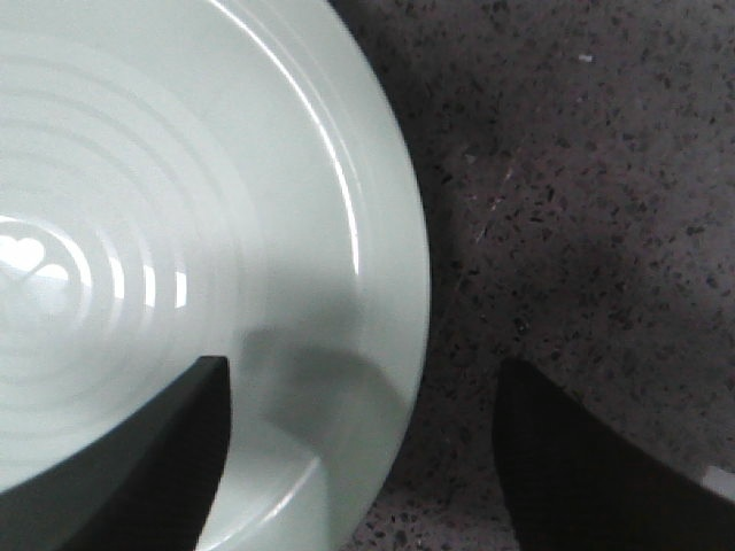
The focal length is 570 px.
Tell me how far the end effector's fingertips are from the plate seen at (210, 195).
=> 6.1 cm
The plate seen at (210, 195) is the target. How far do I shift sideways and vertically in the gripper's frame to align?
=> 3.7 cm to the left / 3.5 cm up
